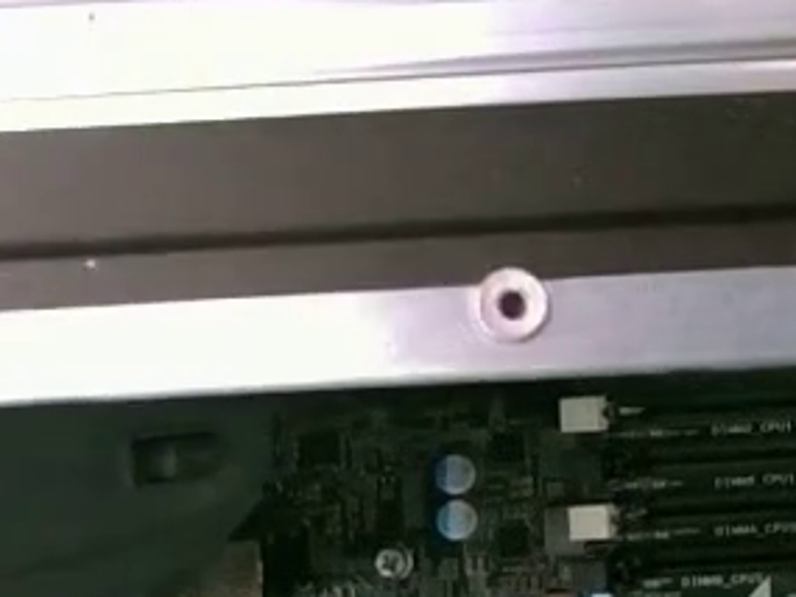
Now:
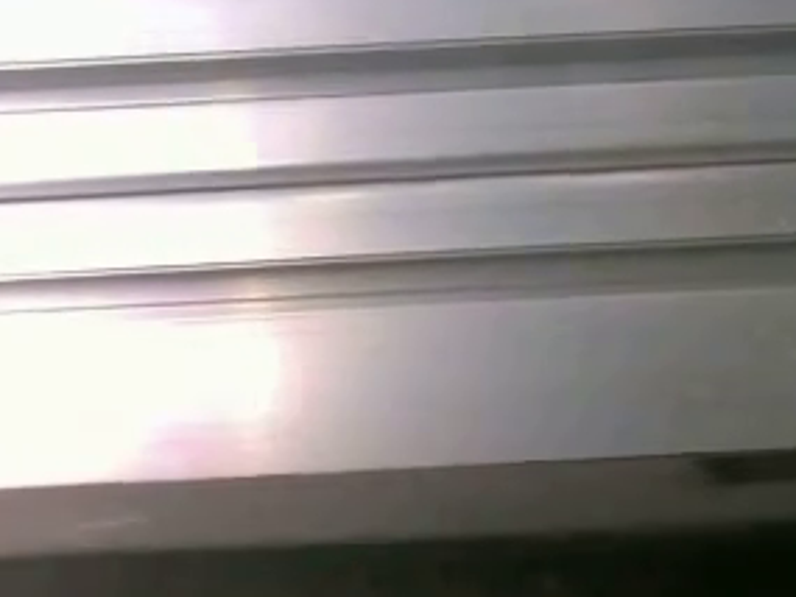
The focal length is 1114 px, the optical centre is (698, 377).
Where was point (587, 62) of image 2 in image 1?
out of view
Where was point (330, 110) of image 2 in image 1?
[681, 1]
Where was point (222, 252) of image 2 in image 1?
hidden
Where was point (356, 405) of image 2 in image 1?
hidden
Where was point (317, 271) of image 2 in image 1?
hidden
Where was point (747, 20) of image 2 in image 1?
out of view
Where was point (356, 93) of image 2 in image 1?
out of view
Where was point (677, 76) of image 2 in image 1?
out of view
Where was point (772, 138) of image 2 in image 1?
out of view
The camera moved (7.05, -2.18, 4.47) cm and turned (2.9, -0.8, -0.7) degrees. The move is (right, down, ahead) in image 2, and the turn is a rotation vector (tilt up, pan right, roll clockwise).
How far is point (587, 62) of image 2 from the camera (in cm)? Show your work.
Match in image 1: out of view, so can't triangulate
Depth: about 21.1 cm
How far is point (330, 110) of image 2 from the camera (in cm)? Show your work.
Match in image 1: (681, 1)
Lens distortion: small
Without the rotation = (681, 1) rotated by (-2.9, 0.8, 0.7) degrees = (701, 63)
Disparity in x = 701 - 330 = 371 px
Pixels from centre = 701 - 698 = 3 px
Depth = (focal length * move right - pixels from centre * move ahead) / disparity = (1114 * 7.05 - 3 * 4.47) / 371 = (7853.7 - 13.41) / 371 = 7840.29 / 371 = 21.1 cm
